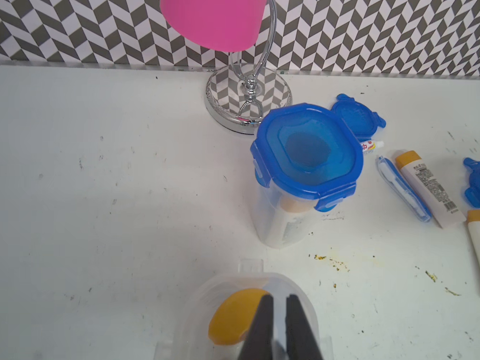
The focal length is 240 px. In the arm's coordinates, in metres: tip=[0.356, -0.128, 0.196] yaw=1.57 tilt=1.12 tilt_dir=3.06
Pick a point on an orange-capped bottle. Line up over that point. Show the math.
Orange-capped bottle: pixel (235, 318)
Going straight down, the gripper lands at: (242, 336)
Error right in the picture ~ -0.012 m
Error up in the picture ~ -0.002 m
Picture right, in the arm's axes = (cos(yaw), sin(yaw)) = (cos(1.57), sin(1.57)) = (0.001, 1.000)
Picture up, in the arm's axes = (-sin(yaw), cos(yaw)) = (-1.000, 0.001)
Move = error right * picture right + error up * picture up = -0.012 * (0.001, 1.000) + (-0.002) * (-1.000, 0.001) = (0.002, -0.012) m
Target = tip + move = (0.356, -0.128) + (0.002, -0.012) = (0.358, -0.140) m
Length of the move = sqrt(0.002**2 + (-0.012)**2) = 0.012 m
Lined up already (within 0.02 m)? 0.012 < 0.02, so yes
